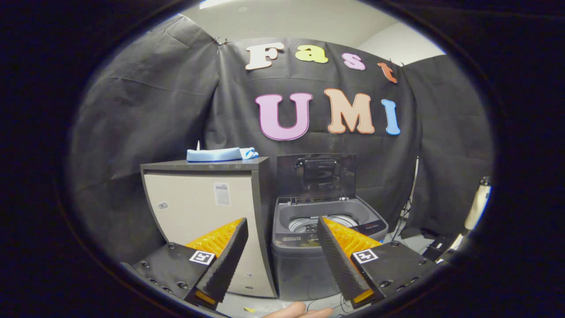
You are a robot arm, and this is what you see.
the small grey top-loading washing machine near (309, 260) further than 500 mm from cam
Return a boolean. False
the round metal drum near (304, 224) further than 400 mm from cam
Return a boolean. True
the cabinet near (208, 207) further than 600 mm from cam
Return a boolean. False
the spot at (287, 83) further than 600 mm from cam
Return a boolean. True
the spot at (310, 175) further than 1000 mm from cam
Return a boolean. False
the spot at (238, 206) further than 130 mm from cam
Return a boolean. True
